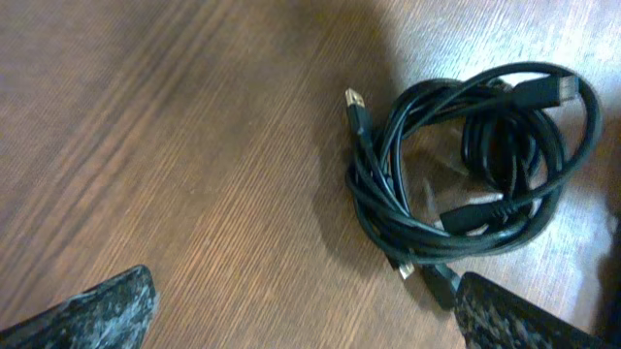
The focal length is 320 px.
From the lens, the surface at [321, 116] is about 0.209 m away.
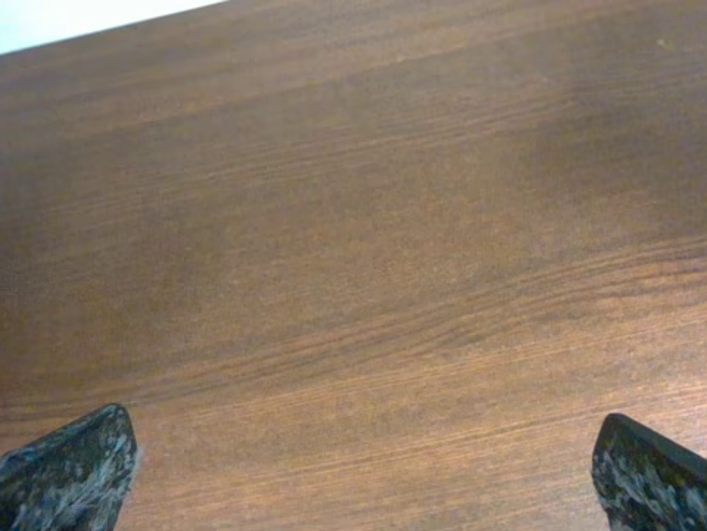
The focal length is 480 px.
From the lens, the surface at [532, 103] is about 0.414 m away.
